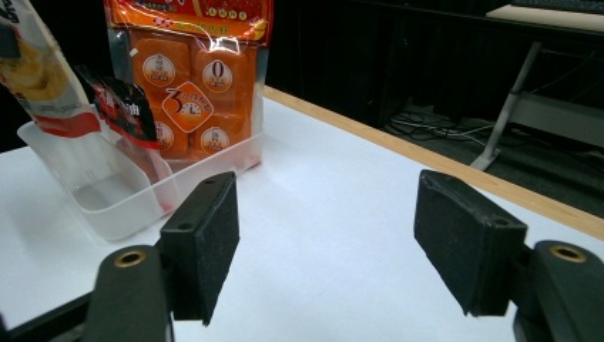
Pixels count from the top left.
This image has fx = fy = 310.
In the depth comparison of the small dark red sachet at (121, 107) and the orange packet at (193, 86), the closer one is the small dark red sachet.
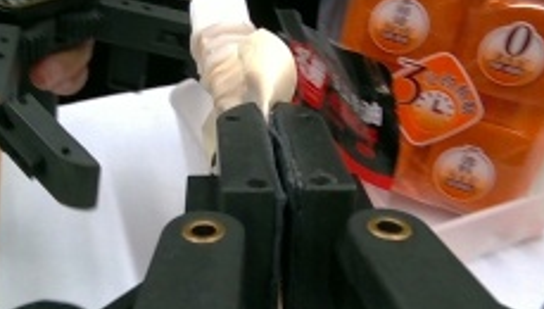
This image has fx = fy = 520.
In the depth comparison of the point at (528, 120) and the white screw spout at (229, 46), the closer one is the white screw spout at (229, 46).
